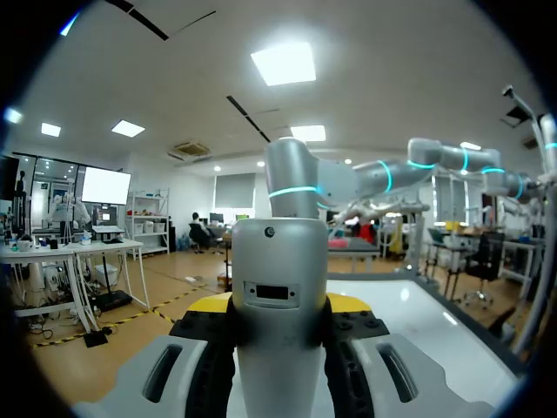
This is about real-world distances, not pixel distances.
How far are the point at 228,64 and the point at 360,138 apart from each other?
281.3 centimetres

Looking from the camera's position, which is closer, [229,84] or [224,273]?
[229,84]

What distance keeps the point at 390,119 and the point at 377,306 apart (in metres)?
3.054

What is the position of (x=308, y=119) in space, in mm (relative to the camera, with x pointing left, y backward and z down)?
(-426, -2758, -1591)

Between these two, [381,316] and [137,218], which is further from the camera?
[137,218]

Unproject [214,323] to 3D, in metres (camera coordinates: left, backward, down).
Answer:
(0.031, -0.070, 0.050)

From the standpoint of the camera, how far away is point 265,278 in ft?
0.255

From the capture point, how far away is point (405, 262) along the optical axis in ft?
6.471

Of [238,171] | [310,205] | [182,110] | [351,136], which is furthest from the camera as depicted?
[238,171]

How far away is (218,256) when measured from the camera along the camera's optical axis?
4410 millimetres

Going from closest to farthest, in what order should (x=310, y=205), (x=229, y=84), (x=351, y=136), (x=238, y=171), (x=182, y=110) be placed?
(x=310, y=205)
(x=229, y=84)
(x=182, y=110)
(x=351, y=136)
(x=238, y=171)

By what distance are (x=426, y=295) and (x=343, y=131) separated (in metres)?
3.255

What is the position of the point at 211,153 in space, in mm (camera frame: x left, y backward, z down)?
(1829, -4272, -1573)

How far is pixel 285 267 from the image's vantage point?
7.7cm

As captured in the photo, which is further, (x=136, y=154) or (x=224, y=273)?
(x=136, y=154)

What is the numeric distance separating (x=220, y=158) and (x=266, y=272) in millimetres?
4876

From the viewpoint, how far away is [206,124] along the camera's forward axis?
2.796 metres

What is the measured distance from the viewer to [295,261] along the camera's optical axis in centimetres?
7.8

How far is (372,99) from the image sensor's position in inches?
77.60

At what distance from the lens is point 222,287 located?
2.422 m

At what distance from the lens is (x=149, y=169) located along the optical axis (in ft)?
12.560

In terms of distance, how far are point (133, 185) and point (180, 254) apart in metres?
2.184

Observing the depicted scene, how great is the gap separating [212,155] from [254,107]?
2454 mm
